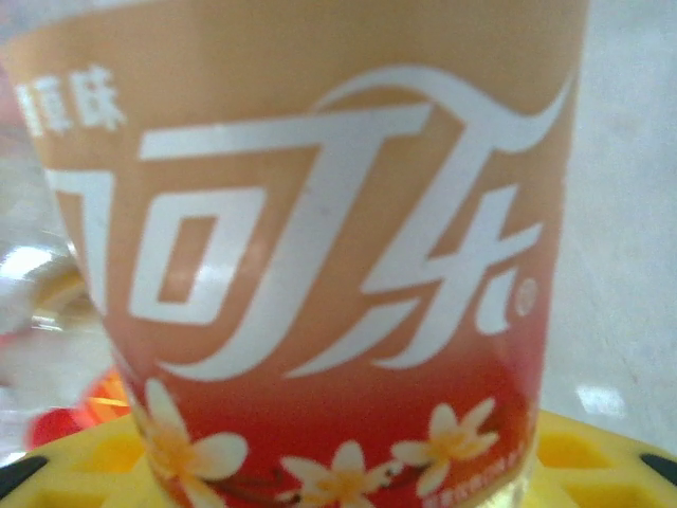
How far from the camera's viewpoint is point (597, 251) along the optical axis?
168 millimetres

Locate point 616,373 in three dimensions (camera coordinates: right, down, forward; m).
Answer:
(0.117, 0.049, 0.171)

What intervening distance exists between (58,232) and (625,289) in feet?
1.034

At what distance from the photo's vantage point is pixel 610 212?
165 millimetres

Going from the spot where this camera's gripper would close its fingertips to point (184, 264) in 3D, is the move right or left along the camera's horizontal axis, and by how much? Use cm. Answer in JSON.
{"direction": "left", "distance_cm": 2.0}

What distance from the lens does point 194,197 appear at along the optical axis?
50mm

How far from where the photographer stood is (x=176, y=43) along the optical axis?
1.77 inches

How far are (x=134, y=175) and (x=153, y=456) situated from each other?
41mm

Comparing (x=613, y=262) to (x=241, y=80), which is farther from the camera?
(x=613, y=262)

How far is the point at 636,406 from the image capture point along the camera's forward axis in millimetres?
169

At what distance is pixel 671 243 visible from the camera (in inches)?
6.29

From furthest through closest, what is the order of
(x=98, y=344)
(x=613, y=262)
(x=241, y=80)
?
(x=98, y=344) → (x=613, y=262) → (x=241, y=80)

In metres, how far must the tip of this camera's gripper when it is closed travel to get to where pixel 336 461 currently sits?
0.038

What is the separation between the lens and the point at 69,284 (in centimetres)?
23.1

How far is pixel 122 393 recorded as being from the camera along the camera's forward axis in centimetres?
19.3

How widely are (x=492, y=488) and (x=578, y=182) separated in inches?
5.71

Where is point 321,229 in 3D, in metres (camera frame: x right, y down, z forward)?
(-0.002, -0.003, 0.050)

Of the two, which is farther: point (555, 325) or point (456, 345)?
point (555, 325)

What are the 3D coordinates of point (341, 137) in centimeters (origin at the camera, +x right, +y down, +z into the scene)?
(0.1, -1.4, 4.8)

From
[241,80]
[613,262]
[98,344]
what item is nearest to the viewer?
[241,80]

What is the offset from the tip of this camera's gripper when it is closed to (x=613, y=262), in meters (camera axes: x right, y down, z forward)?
(0.112, -0.032, 0.074)

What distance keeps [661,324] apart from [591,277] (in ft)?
0.101

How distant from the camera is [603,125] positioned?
0.163 m

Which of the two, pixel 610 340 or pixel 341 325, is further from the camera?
pixel 610 340

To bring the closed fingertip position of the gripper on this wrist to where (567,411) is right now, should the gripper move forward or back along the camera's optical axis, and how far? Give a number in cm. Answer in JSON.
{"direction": "forward", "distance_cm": 8.5}

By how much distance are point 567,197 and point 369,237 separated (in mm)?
151
